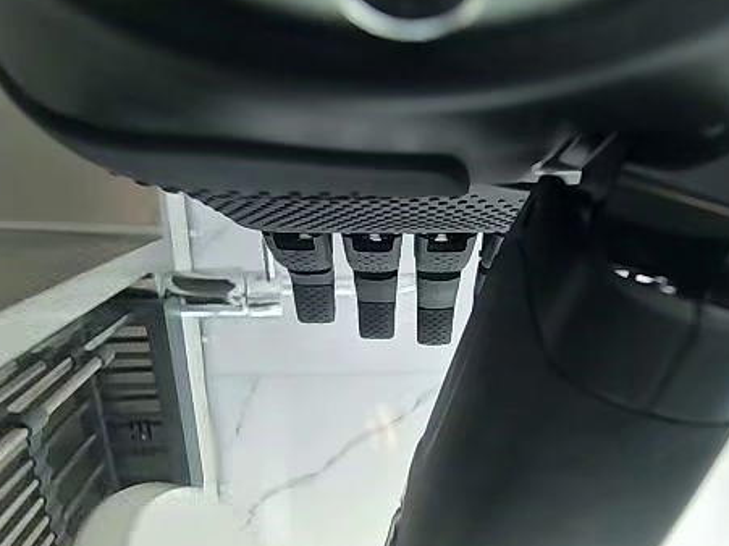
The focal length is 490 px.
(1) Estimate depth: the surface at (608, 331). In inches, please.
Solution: 2.3 in
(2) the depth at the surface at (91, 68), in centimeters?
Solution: 6.2 cm
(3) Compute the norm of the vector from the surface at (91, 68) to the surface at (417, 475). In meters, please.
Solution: 0.076 m
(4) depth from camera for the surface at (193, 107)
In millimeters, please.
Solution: 64 mm
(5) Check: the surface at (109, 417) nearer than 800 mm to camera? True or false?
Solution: true
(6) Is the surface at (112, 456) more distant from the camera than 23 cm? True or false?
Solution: true
